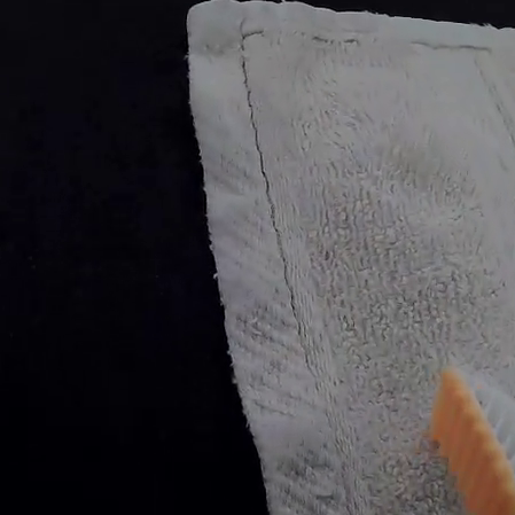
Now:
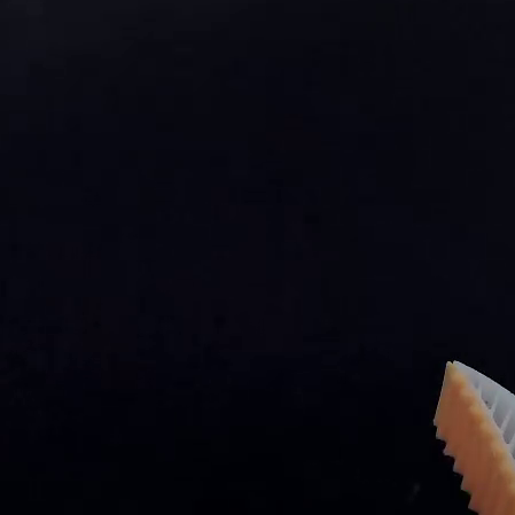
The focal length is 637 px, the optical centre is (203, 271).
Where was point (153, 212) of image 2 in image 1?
[11, 206]
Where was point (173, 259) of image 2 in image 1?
[50, 336]
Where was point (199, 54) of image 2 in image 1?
out of view
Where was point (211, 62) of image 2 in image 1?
out of view
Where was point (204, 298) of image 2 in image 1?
[119, 444]
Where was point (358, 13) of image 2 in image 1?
out of view
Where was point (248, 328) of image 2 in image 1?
out of view
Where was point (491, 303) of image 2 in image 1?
out of view
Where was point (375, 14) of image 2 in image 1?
out of view
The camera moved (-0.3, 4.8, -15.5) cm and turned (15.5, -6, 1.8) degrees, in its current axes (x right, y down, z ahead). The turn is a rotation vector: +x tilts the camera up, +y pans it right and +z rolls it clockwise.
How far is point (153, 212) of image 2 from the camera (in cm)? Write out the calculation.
In image 1: (11, 206)
Lens distortion: too large to triangulate
Depth by eye ≈ 28.0 cm
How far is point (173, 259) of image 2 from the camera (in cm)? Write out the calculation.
In image 1: (50, 336)
Lens distortion: small
Corrected for the turn = (50, 336) rotated by (-15.5, 6, -1.8) degrees = (117, 521)
Shift in y = 521 − 259 = 262 px
Pixels from centre = 521 − 271 = 250 px
Depth = (focal length × move down − pixels from centre × move ahead) / shift = (637 × 4.8 − 250 × (-15.5)) / 262 = (3057.6 − (-3875)) / 262 = 6932.6 / 262 = 26.5 cm
